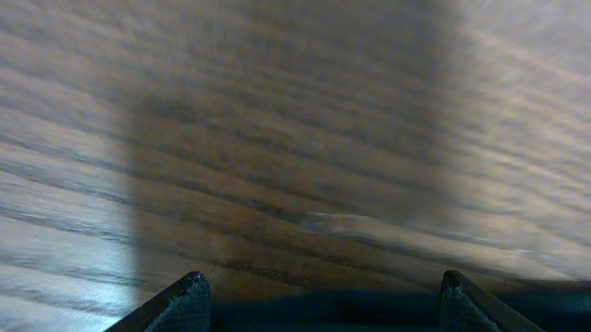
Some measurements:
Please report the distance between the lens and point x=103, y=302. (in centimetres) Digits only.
10.5

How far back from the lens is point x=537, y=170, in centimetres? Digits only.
12.2

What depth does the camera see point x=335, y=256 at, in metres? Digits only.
0.114

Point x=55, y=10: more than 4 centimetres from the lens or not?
Yes

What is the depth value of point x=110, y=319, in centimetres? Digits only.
10.6

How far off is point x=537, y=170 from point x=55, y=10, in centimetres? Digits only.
16.1

